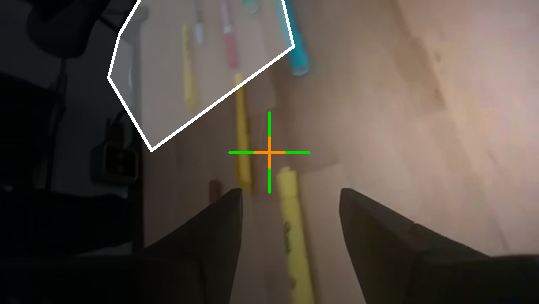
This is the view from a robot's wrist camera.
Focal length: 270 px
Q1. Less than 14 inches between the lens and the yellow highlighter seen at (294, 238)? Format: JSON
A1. {"answer": true}

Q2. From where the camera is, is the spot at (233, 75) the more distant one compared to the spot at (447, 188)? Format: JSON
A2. {"answer": true}

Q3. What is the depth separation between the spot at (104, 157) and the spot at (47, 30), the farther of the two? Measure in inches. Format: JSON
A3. {"answer_in": 26.8}

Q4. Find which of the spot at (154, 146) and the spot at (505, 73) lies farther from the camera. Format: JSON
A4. {"answer": "spot at (154, 146)"}

